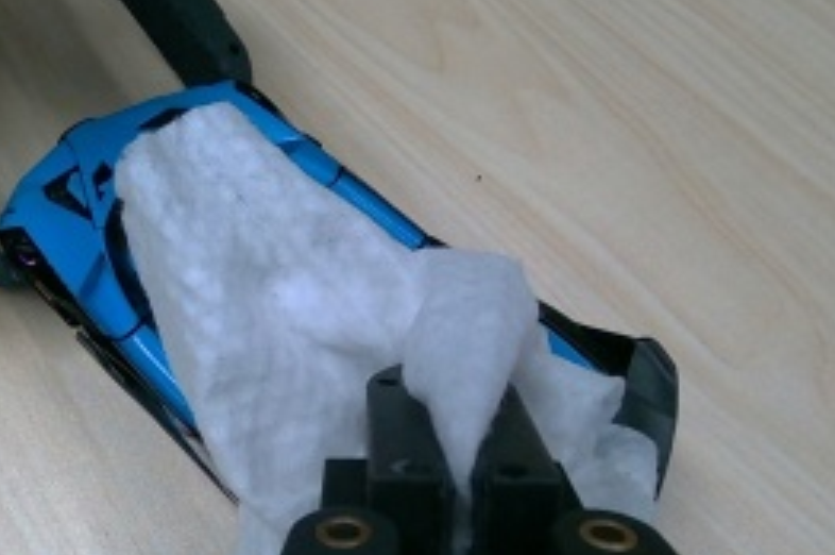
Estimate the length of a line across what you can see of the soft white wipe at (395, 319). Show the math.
Physical size ≈ 5.5 cm
Opposite edges: (178, 380), (525, 283)
Size in the image = √((525 - 178)² + (380 - 283)²) = 360 px
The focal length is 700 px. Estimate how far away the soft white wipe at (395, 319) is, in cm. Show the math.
Depth = focal length · physical size / size in the image = 700 · 5.5 / 360 = 10.7 cm
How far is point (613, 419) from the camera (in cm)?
10.6
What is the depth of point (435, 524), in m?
0.073
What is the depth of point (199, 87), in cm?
16.7
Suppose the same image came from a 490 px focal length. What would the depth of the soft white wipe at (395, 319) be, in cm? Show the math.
Depth = focal length · physical size / size in the image = 490 · 5.5 / 360 = 7.5 cm
